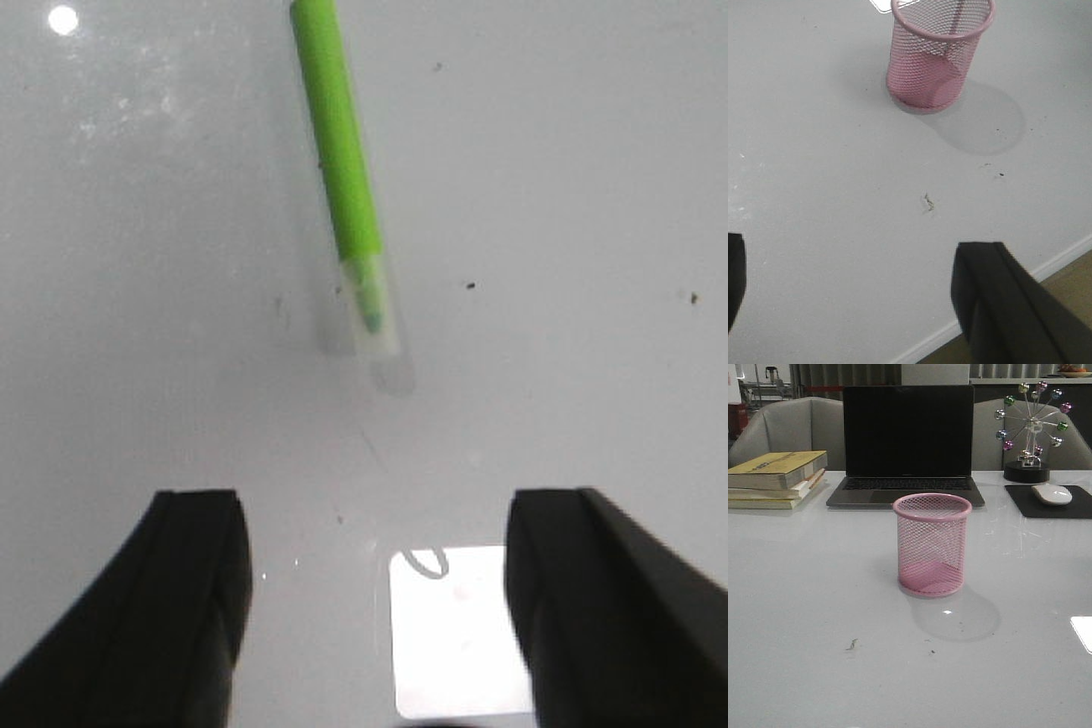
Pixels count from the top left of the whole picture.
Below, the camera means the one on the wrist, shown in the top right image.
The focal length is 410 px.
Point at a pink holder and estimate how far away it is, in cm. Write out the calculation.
Pixel: (939, 47)
Edges: (890, 46), (974, 51)
Apparent size = sqrt((974 - 890)^2 + (51 - 46)^2) = 84 px
Physical size ≈ 7.6 cm
Distance from the camera = focal length * physical size / apparent size = 410 * 7.6 / 84 = 37.1 cm
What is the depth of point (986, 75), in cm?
44.8
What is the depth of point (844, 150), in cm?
39.6
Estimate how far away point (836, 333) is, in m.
0.311
